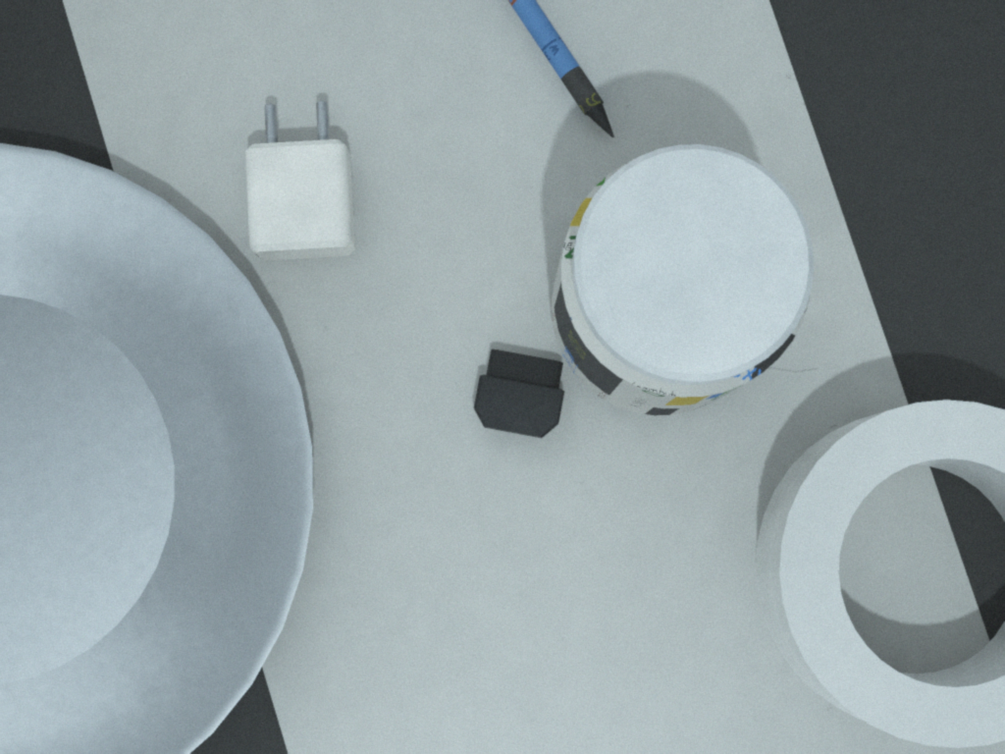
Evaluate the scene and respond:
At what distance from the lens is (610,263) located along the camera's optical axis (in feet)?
1.543

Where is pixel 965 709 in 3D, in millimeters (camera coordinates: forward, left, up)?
(515, -154, -110)

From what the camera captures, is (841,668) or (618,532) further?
(618,532)

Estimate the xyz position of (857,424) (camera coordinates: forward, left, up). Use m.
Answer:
(0.530, -0.121, -0.016)

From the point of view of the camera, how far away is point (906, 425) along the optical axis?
52.4 centimetres

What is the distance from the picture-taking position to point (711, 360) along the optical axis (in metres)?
0.468

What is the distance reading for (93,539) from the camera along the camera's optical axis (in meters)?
0.563

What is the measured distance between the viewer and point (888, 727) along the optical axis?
0.515 m

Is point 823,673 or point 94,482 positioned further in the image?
point 94,482

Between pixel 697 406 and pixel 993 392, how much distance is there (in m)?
0.118

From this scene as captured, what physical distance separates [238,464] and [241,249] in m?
0.081

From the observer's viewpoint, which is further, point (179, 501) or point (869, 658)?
point (179, 501)

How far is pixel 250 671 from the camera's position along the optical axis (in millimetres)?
541

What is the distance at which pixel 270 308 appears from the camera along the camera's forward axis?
575 millimetres

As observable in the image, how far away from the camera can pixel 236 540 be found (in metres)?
0.554

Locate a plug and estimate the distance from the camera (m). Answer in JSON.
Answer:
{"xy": [520, 394], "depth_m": 0.561}

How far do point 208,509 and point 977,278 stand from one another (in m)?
0.296

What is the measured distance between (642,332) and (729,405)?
115 mm
